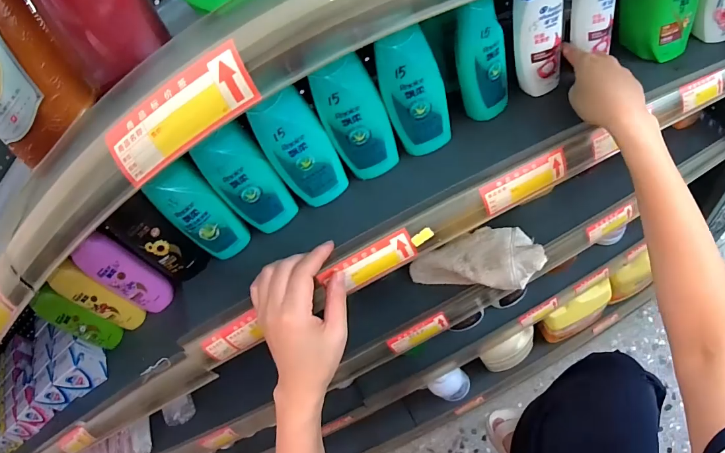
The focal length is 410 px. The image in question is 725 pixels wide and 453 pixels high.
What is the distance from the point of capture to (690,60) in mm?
374

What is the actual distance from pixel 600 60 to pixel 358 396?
2.572 feet

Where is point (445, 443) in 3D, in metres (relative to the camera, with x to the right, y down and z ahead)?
(0.224, 0.694, 1.149)

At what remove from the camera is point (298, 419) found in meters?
0.341

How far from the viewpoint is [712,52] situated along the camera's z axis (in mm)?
379

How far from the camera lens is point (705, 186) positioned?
610mm

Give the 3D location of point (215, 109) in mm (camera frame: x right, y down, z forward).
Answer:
(-84, -62, 208)

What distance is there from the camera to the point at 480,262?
537 millimetres

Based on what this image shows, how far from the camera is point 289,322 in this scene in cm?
32.3

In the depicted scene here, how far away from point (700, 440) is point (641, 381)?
16.4cm

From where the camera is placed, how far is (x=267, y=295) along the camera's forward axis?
34.3 centimetres

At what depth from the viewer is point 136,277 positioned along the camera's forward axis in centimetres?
42.6

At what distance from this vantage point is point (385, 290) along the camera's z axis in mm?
628

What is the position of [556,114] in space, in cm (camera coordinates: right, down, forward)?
(22.1, -13.5, 42.3)
